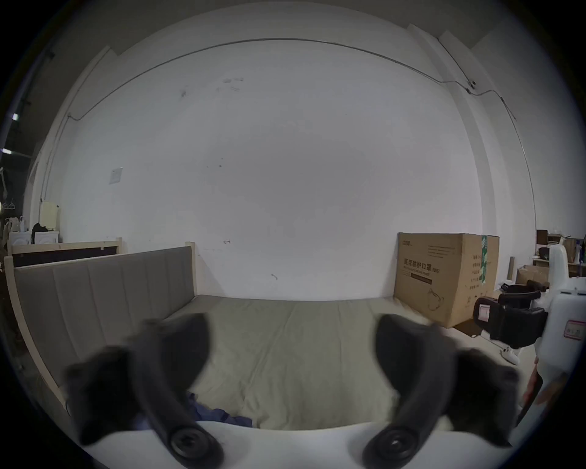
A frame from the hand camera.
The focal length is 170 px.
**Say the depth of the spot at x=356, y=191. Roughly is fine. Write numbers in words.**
one thousand one hundred fifty-eight millimetres

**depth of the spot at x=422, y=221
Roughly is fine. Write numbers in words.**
one thousand one hundred fifty-nine millimetres

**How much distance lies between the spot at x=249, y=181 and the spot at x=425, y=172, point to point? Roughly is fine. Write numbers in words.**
one thousand four hundred forty-eight millimetres

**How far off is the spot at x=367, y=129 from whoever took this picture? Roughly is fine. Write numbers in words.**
one thousand one hundred forty-nine millimetres

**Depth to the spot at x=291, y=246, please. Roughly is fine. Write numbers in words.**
one thousand one hundred fifty-four millimetres

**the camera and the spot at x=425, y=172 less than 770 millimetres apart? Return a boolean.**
false

